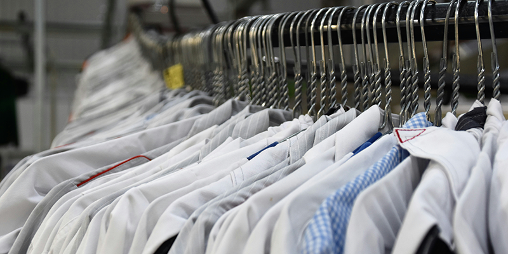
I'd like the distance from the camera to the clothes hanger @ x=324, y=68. 63.9cm.
